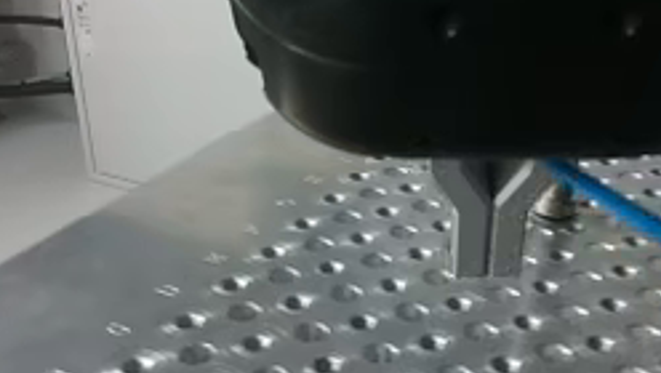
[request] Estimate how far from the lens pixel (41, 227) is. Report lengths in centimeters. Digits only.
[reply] 161.4
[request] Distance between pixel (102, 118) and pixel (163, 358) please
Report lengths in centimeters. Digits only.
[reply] 156.5
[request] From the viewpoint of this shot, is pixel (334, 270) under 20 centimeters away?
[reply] no
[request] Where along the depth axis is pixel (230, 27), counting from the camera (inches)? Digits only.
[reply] 57.5
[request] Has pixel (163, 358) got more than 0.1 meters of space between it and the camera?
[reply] yes
